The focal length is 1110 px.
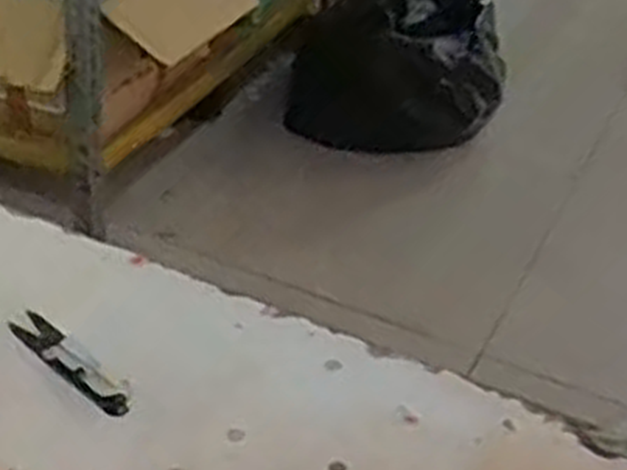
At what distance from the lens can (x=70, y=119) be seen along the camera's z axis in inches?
69.90

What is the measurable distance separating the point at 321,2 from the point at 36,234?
182.4 centimetres

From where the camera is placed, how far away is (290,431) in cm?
59.7

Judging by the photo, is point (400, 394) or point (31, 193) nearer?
point (400, 394)

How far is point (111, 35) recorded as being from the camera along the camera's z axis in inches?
68.31

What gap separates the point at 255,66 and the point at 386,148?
32.6cm

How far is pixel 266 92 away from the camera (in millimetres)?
2273

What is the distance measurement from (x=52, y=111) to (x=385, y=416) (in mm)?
1294

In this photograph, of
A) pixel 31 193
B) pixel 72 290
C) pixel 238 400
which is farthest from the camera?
pixel 31 193

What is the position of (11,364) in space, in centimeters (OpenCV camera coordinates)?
(-17.2, 7.4, 61.9)

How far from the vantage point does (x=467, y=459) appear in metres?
0.587

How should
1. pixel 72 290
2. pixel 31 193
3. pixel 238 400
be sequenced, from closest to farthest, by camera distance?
pixel 238 400 < pixel 72 290 < pixel 31 193

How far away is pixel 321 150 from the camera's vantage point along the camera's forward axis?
2.382 meters

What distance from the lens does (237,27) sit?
200.2 centimetres

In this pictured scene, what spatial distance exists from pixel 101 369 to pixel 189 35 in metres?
1.309

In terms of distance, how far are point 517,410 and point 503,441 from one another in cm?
2.2

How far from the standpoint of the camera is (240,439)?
1.924 feet

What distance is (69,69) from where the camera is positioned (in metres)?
1.712

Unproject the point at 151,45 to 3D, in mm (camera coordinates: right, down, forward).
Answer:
(-269, -315, 1816)

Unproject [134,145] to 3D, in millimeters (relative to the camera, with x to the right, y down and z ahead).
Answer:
(-300, -150, 1836)

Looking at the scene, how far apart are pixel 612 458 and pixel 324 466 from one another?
0.149 metres

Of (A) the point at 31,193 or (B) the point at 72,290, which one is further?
(A) the point at 31,193
